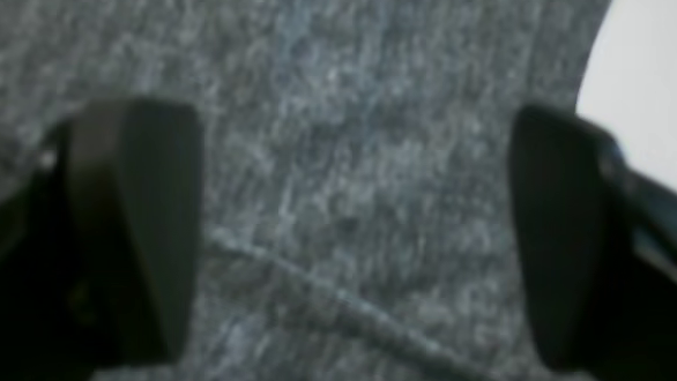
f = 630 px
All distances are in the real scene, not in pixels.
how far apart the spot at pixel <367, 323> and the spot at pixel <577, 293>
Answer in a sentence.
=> They're about 3.1in apart.
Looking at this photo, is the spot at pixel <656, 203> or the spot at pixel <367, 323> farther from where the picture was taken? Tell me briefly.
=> Farther: the spot at pixel <367, 323>
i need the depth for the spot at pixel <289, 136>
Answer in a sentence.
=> It's roughly 6.6in from the lens.
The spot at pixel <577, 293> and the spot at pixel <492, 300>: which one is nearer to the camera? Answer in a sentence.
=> The spot at pixel <577, 293> is nearer.
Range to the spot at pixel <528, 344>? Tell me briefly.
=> 6.4in, roughly.
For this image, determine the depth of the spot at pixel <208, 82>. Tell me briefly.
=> About 6.6in from the camera.
